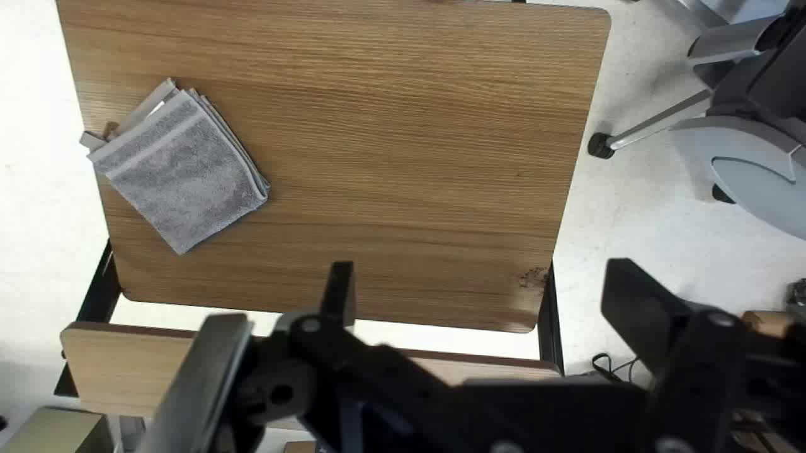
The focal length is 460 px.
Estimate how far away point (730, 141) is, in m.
0.749
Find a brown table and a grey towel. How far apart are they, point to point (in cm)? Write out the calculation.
Brown table: at (408, 138), depth ≈ 56.5 cm
Grey towel: at (183, 173), depth ≈ 56.4 cm
Offset in the image plane ≈ 27.8 cm
Depth offset = 56.5 - 56.4 = 0.1 cm
Distance = √(offset in the image plane² + depth offset²) = √(27.8² + 0.1²) = 27.8 cm
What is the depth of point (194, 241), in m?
0.607
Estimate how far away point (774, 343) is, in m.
0.115
